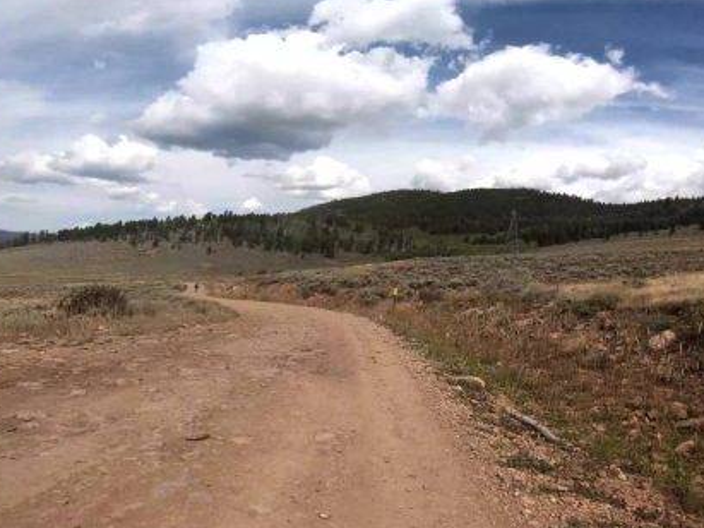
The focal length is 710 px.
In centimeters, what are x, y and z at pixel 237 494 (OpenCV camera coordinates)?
(-98, 198, 613)

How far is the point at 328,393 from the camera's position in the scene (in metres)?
10.8

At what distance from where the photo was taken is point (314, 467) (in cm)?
706

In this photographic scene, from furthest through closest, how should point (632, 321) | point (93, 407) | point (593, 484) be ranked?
point (632, 321), point (93, 407), point (593, 484)

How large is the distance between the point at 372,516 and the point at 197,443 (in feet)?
8.34

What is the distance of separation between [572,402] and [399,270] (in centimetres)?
3770

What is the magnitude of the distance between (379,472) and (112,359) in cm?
763

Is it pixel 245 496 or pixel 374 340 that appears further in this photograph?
pixel 374 340

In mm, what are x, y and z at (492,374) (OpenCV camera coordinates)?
(2726, 2145, 13619)

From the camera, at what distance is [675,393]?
10.9m

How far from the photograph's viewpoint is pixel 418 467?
7.38m

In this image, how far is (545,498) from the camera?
6.88m

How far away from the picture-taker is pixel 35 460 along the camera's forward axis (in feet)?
22.4

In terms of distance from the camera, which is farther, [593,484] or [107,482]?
[593,484]

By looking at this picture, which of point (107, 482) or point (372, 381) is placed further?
point (372, 381)

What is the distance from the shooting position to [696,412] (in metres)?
9.88

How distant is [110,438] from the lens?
7.71 m

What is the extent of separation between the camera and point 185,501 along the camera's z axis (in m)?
5.90

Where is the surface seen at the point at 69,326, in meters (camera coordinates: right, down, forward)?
(-6.67, 1.49, 17.12)

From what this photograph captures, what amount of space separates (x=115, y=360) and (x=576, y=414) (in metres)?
8.02

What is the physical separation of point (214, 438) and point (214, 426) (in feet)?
1.79

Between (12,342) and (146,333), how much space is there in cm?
342

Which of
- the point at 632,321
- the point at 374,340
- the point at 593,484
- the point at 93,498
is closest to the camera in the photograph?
the point at 93,498
